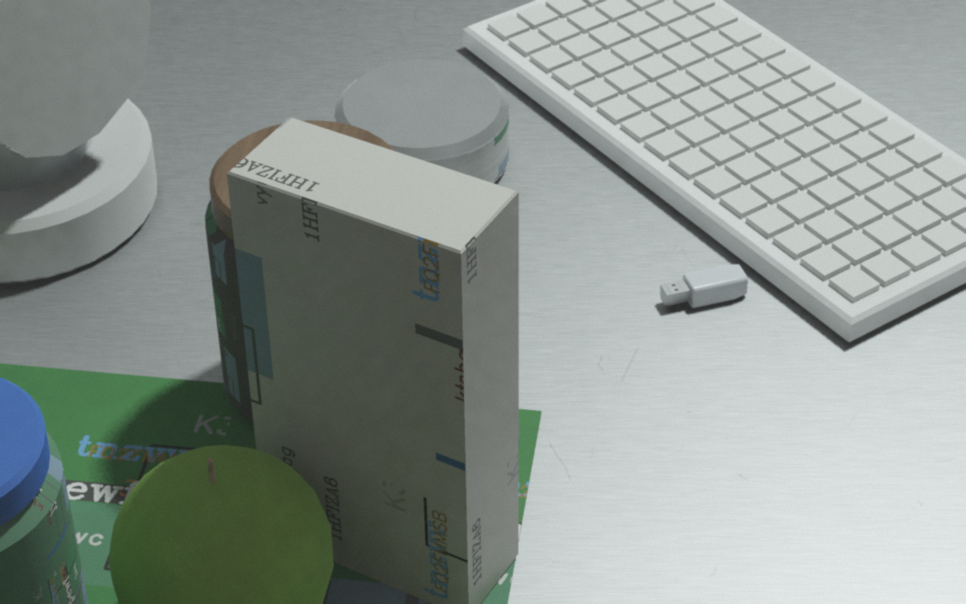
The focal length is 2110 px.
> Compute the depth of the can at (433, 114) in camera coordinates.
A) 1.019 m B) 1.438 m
A) 1.019 m
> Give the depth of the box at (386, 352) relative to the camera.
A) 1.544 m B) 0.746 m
B) 0.746 m
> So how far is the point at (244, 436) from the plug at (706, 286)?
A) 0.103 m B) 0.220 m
B) 0.220 m
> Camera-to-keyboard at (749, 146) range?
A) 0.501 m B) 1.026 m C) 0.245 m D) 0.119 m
B) 1.026 m
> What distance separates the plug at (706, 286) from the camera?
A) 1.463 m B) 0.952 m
B) 0.952 m
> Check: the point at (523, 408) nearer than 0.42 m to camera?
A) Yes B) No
B) No
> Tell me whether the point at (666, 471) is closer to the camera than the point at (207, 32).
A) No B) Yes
B) Yes
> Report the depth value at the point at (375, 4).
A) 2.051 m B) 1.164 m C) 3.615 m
B) 1.164 m
